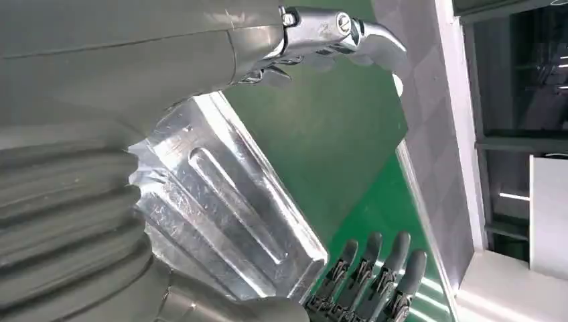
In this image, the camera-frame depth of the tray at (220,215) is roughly 12 inches.
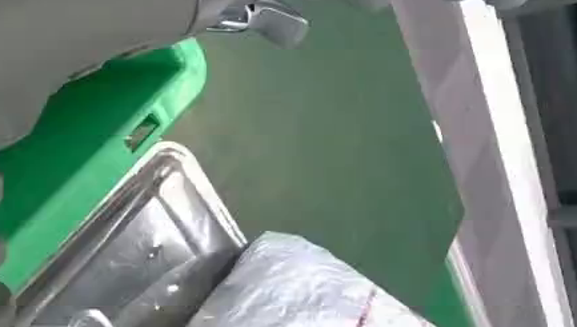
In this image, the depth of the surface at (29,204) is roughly 9 inches.
